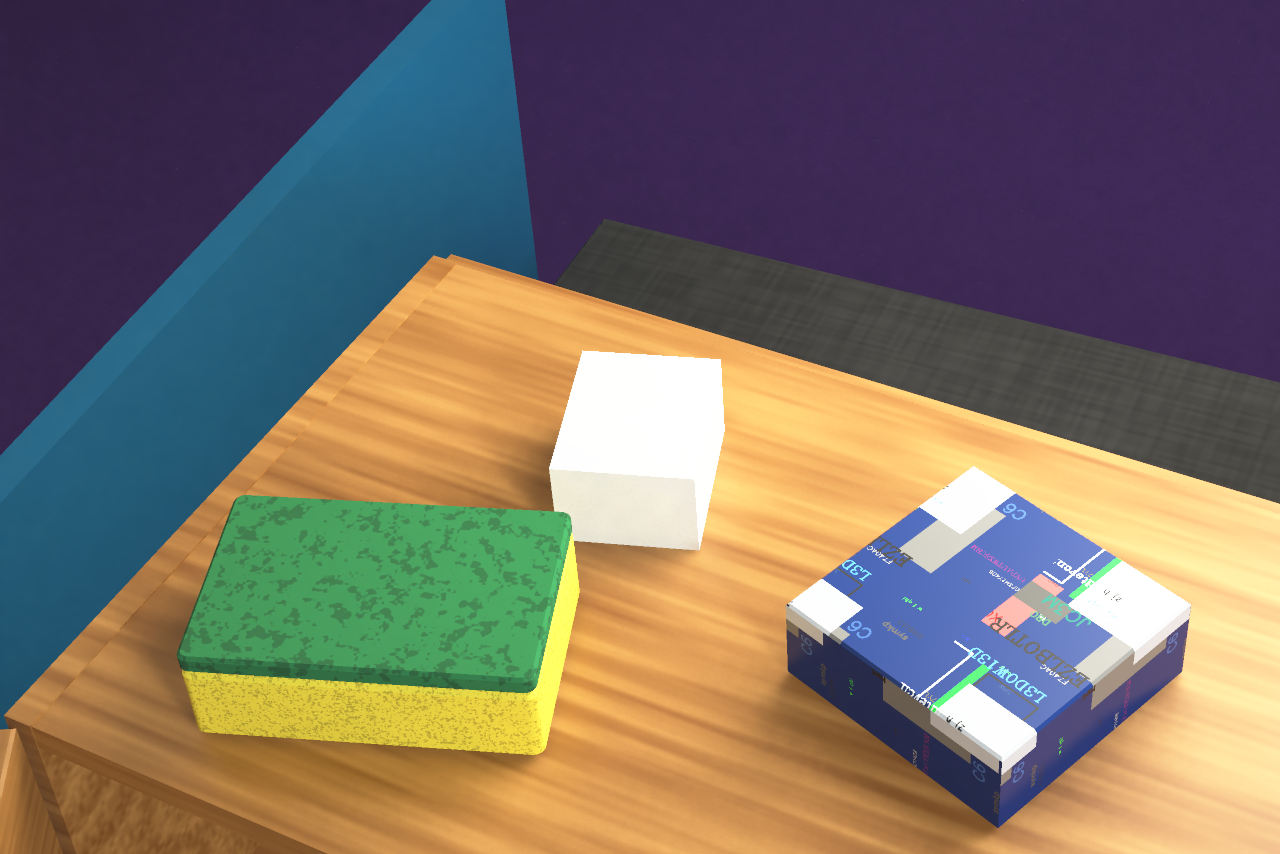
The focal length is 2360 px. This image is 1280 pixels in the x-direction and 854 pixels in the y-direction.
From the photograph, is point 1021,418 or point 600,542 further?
point 1021,418

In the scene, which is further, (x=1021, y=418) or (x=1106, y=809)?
(x=1021, y=418)

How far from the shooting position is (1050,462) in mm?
706

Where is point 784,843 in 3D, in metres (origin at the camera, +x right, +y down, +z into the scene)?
(0.037, 0.108, 0.609)

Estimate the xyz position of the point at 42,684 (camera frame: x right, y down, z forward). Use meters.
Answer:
(-0.169, 0.073, 0.666)

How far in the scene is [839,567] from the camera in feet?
2.102

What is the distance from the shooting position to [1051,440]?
2.340ft

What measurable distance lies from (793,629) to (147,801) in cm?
21.7

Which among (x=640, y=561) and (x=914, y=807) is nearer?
(x=914, y=807)

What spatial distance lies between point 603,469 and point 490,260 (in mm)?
834

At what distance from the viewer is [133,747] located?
0.647m

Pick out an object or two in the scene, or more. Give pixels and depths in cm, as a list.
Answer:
- block [639, 449]: 68.0 cm

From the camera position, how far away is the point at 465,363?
0.757m

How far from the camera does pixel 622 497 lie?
2.227ft

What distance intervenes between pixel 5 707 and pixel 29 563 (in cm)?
7.2

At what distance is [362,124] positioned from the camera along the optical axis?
1.304 metres

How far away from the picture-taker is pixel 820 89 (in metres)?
3.168

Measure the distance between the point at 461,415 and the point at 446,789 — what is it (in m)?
0.149
